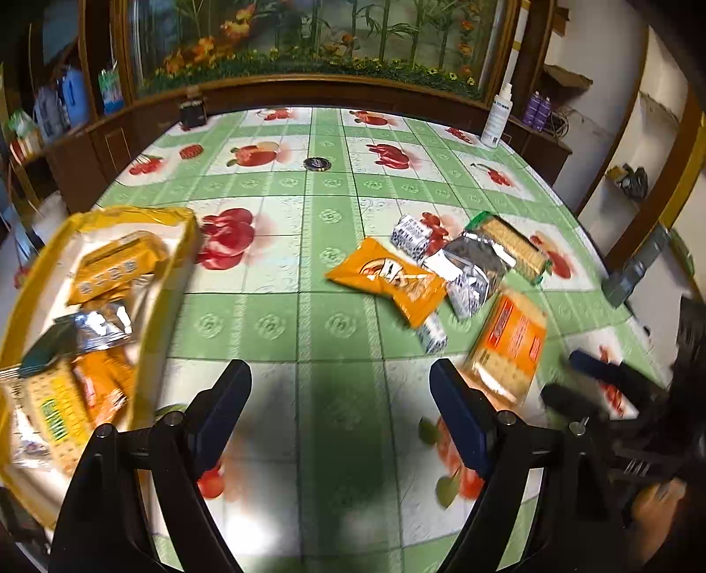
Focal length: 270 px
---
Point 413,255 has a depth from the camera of 9.5 inches.
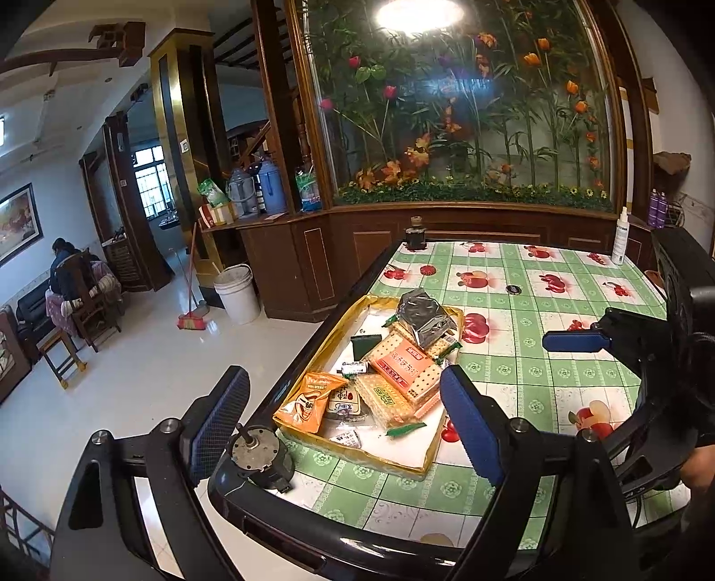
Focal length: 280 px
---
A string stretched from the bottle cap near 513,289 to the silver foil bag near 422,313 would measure 12.0 inches.
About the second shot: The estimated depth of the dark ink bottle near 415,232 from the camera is 30.4 inches.
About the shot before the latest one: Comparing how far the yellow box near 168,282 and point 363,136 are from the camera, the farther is point 363,136.
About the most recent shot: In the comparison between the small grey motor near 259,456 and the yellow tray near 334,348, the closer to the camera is the small grey motor.
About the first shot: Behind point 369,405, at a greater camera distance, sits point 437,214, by 5.2 inches.
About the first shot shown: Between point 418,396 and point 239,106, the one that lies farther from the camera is point 239,106.
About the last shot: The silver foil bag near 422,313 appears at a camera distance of 14.3 inches.
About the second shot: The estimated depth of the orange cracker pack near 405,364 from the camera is 13.2 inches.
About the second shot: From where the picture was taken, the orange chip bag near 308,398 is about 12.5 inches away.
